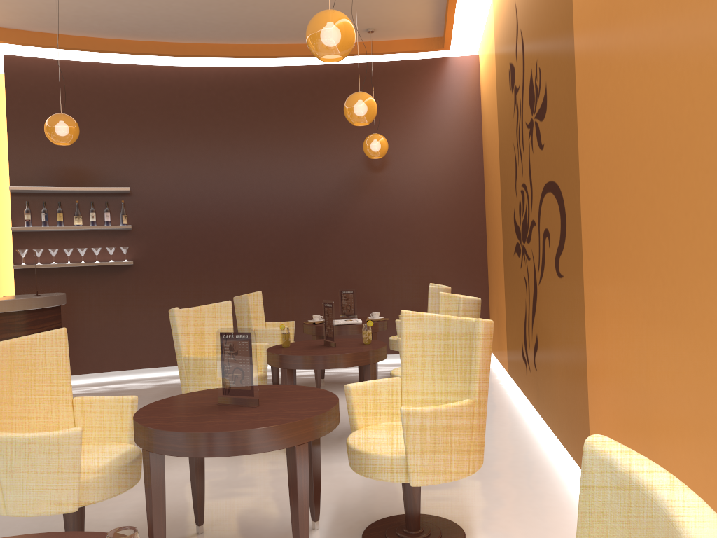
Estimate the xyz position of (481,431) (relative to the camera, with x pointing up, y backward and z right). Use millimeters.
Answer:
(-704, -2685, 531)

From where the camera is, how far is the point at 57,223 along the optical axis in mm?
7104

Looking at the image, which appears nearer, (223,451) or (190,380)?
(223,451)

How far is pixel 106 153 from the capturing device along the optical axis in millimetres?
7431

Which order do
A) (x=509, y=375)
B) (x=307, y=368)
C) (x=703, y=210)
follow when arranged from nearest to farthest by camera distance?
(x=703, y=210), (x=307, y=368), (x=509, y=375)

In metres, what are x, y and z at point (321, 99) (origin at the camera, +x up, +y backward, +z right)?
(2.15, -7.85, -0.47)

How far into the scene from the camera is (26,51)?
7.17 meters

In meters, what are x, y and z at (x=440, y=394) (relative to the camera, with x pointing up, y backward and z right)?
(-0.63, -3.11, 0.41)

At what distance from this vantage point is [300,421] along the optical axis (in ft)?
7.83

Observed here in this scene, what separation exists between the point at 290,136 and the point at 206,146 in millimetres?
1042

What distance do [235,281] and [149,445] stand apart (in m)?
5.49

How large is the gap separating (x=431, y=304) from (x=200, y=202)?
3.29 metres

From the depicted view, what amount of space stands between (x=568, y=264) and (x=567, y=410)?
2.88 ft

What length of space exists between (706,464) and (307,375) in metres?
5.65

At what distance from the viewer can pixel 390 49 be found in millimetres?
7651

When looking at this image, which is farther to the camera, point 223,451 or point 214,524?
point 214,524

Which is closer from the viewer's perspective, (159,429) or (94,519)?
(159,429)

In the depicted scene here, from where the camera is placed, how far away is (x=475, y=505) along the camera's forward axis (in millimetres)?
3200

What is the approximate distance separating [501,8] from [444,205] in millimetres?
2673

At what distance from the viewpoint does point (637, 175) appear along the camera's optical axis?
7.61 ft

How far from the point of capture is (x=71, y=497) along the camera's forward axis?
2.41 meters

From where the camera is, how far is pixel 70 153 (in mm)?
7289

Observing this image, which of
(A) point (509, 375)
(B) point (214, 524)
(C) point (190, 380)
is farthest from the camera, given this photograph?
(A) point (509, 375)
